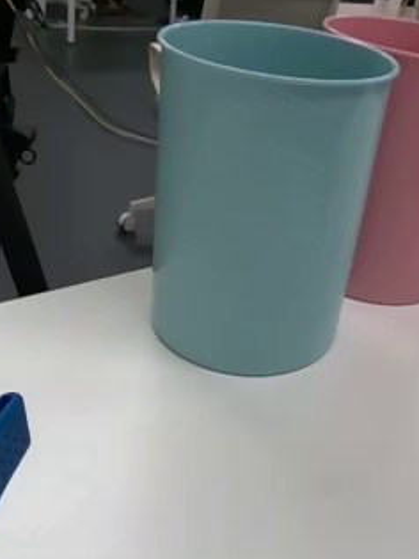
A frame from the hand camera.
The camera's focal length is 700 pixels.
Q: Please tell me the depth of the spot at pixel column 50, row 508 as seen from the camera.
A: 0.380 m.
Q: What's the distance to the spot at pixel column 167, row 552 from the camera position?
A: 0.362 m.
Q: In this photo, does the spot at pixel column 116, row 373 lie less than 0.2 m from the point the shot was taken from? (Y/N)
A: N.
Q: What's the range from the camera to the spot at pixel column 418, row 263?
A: 0.557 m.
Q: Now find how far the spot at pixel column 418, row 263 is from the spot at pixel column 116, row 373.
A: 0.255 m.
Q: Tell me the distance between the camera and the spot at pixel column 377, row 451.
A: 0.432 m.
